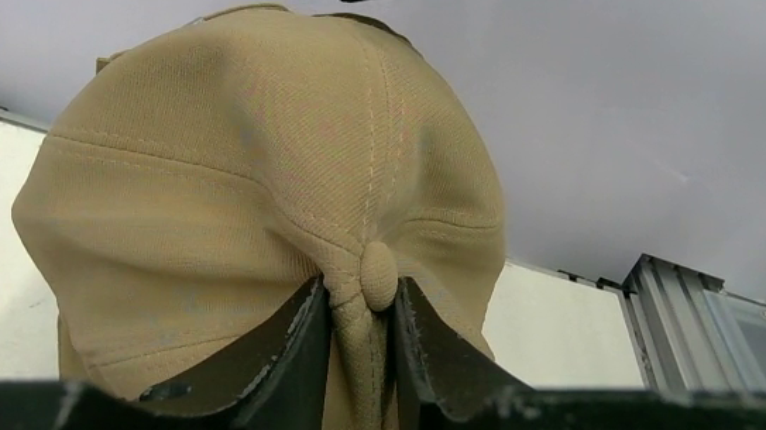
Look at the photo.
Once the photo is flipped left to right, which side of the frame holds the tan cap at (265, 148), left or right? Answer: Right.
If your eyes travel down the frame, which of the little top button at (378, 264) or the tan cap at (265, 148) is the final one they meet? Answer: The little top button.
